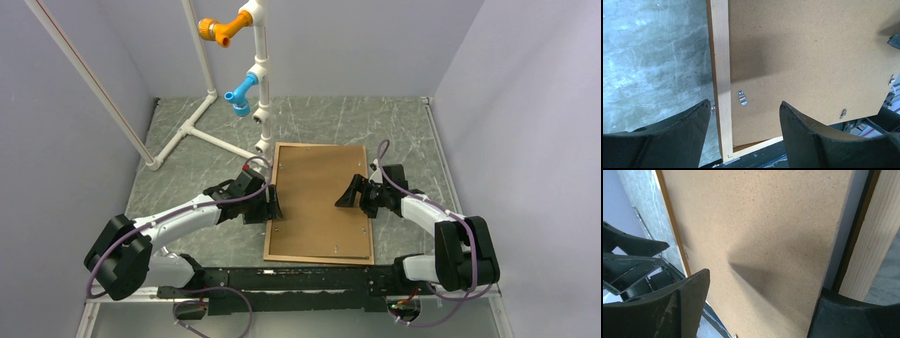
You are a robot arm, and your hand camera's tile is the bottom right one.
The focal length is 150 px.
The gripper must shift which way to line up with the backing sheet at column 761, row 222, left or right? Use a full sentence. Horizontally, the backing sheet at column 761, row 222 is offset from the gripper to the right.
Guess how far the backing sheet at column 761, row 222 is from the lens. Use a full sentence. The backing sheet at column 761, row 222 has a depth from the camera of 104 millimeters.
